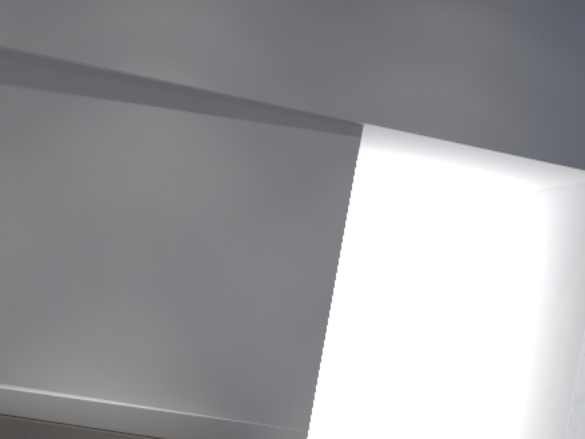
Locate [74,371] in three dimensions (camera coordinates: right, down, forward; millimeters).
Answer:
(-741, 518, 4052)

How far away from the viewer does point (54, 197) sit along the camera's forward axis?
4063 mm

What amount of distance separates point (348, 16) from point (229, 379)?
1324 mm

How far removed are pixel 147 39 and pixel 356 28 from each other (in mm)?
717

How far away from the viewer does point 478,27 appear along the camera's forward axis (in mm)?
4259

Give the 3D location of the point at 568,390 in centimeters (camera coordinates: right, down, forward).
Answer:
(103, 64, 437)

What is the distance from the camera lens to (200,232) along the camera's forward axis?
13.5 ft

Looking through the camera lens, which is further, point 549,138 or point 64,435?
point 549,138

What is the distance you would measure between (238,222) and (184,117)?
0.40m

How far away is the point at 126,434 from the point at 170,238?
26.9 inches

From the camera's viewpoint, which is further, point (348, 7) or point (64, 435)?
point (348, 7)

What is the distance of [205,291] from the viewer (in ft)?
13.5

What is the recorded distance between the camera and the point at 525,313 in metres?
5.02

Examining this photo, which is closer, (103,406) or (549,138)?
(103,406)

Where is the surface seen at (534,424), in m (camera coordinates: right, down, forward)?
(0.97, 0.82, 4.64)

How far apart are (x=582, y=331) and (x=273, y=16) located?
160 centimetres

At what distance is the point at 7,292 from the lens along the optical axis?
4.03 m

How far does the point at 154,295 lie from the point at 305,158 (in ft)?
2.32

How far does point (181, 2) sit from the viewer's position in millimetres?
4088

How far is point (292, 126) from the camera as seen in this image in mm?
4179

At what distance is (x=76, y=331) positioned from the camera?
4058 mm
